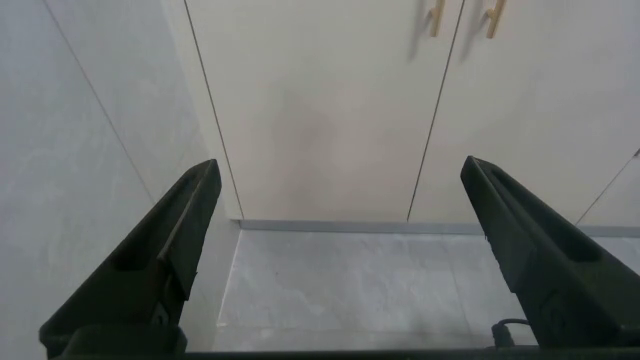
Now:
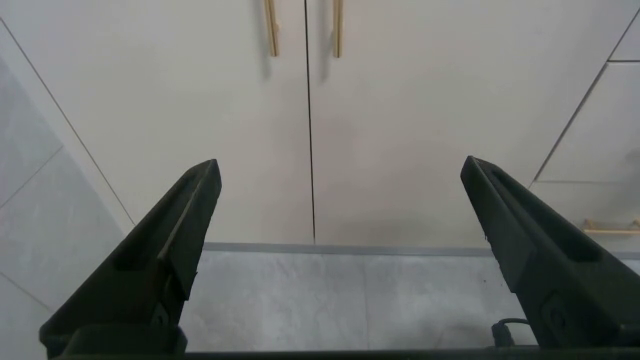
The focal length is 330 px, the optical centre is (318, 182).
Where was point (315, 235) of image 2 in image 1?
[410, 213]
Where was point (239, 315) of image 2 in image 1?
[336, 289]
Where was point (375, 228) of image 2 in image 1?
[470, 202]
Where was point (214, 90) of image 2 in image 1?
[360, 69]
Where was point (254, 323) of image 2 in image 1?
[352, 296]
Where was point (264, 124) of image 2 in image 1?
[396, 101]
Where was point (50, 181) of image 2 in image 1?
[190, 158]
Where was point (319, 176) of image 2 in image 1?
[433, 151]
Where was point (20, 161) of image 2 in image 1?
[177, 137]
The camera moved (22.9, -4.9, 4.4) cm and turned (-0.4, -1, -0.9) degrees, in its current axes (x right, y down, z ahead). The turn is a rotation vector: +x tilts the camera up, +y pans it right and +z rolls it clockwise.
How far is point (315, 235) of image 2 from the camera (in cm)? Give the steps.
Match in image 1: (410, 213)
Lens distortion: small
With the camera's turn undone = (410, 213) rotated by (0.4, 1, 0.9) degrees = (416, 212)
Parallax in x = 416 - 315 = 101 px
Pixels from centre = 416 - 318 = 98 px
Depth = (focal length · move right - pixels from centre · move ahead) / parallax = (330 · 22.9 - 98 · 4.4) / 101 = (7557 - 431.2) / 101 = 7125.8 / 101 = 70.6 cm
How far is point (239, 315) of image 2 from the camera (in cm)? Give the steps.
Match in image 1: (336, 289)
Lens distortion: small
With the camera's turn undone = (336, 289) rotated by (0.4, 1, 0.9) degrees = (340, 287)
Parallax in x = 340 - 239 = 101 px
Pixels from centre = 340 - 318 = 22 px
Depth = (focal length · move right - pixels from centre · move ahead) / parallax = (330 · 22.9 - 22 · 4.4) / 101 = (7557 - 96.8) / 101 = 7460.2 / 101 = 73.9 cm
